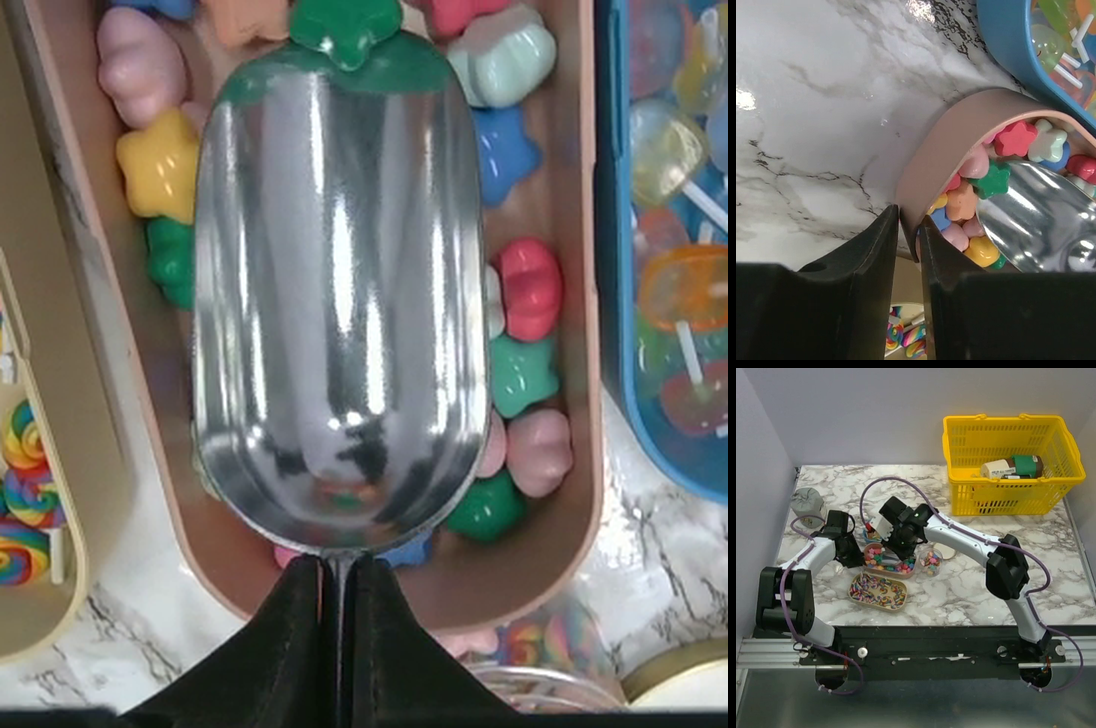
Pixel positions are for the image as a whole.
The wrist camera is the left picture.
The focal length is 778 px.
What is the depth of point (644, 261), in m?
0.181
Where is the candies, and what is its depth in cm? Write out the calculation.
Location: (531, 289)
Opposite edges: (526, 239), (539, 340)
Span in the image = √((539 - 526)² + (340 - 239)²) = 102 px
Physical span ≈ 2.4 cm
Distance = focal length × physical span / span in the image = 778 × 2.4 / 102 = 18.3 cm
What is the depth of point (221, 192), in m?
0.125
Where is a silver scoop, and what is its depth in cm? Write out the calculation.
Location: (340, 292)
Opposite edges: (220, 494), (468, 482)
Span in the image = √((468 - 220)² + (494 - 482)²) = 248 px
Physical span ≈ 4.3 cm
Distance = focal length × physical span / span in the image = 778 × 4.3 / 248 = 13.5 cm
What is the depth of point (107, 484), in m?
0.204
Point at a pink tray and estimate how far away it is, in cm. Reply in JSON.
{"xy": [576, 421], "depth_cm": 19.1}
